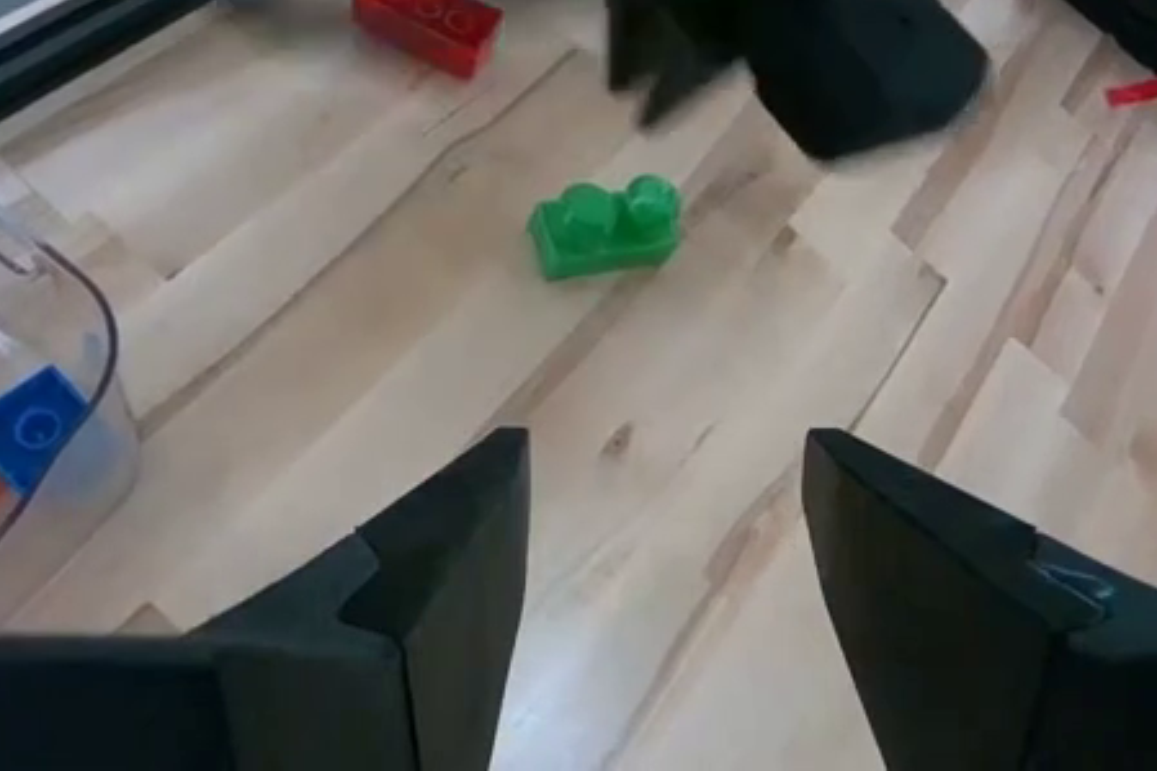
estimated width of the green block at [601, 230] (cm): 3.9
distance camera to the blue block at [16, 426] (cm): 27.8
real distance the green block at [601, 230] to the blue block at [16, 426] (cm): 23.1
